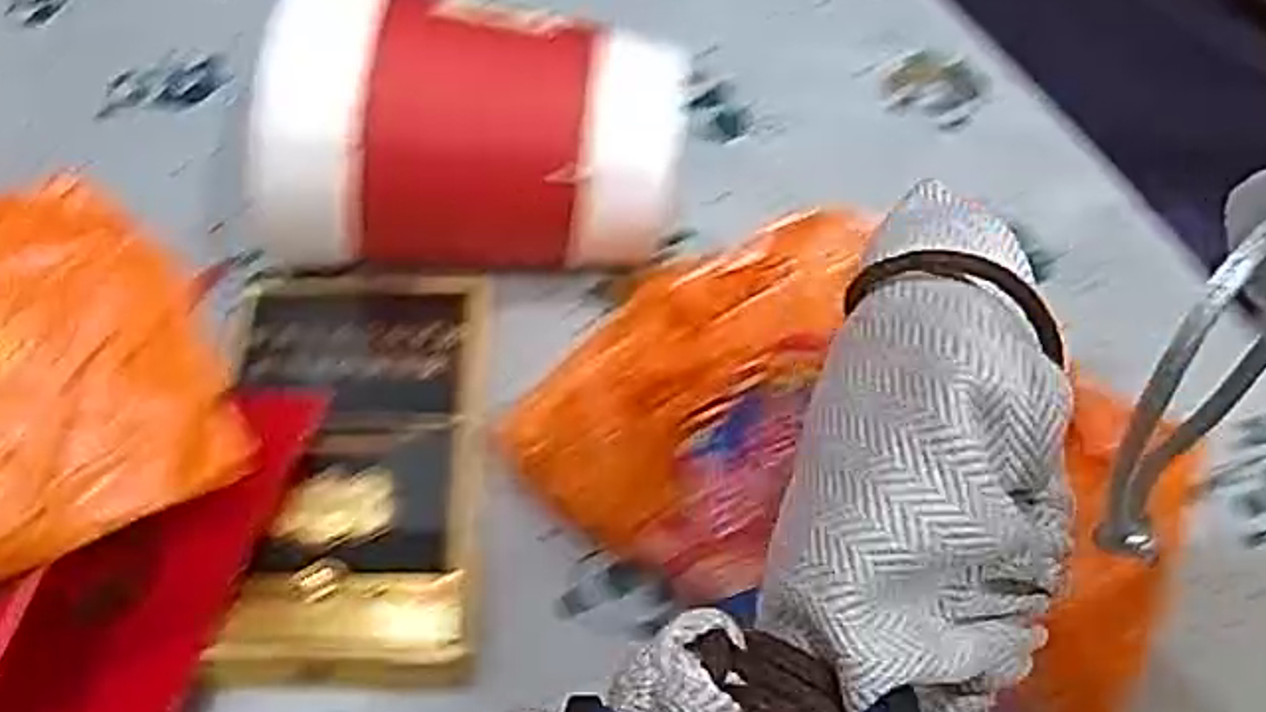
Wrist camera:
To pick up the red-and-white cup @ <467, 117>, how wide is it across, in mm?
59 millimeters
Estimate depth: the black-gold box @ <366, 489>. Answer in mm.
221 millimeters
